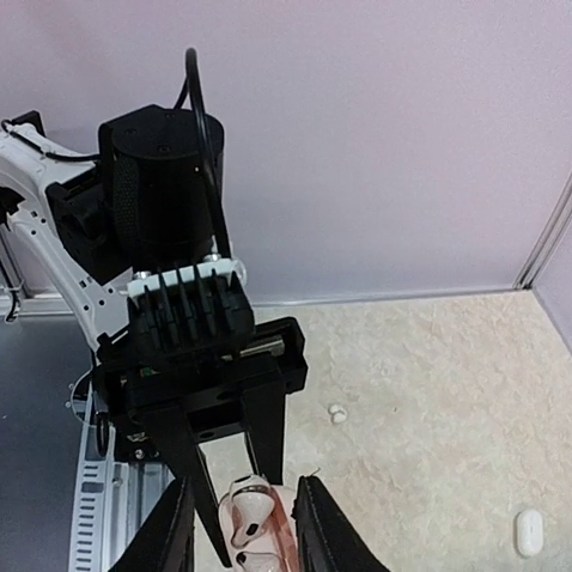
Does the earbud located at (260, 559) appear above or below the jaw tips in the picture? below
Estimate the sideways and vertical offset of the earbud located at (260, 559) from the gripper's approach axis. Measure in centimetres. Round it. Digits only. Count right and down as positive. (1, 7)
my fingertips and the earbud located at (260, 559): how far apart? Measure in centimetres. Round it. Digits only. 7
